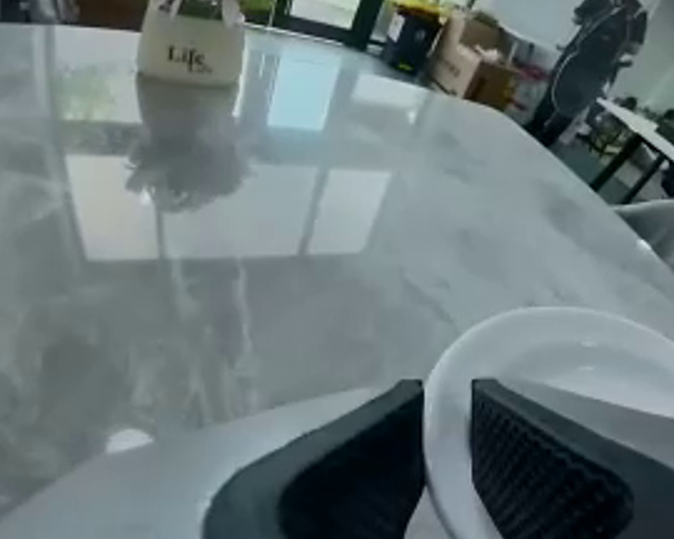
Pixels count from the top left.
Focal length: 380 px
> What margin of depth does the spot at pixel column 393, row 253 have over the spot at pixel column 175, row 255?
It's 5 cm farther away.
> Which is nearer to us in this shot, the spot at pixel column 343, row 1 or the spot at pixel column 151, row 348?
The spot at pixel column 151, row 348 is closer.
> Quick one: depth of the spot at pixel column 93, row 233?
It's 24 cm away.
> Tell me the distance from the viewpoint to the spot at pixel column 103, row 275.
Around 22 cm.
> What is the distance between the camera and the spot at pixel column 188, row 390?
Depth: 19 cm.
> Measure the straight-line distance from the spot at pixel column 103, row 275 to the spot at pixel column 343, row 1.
Best guess: 321 cm.
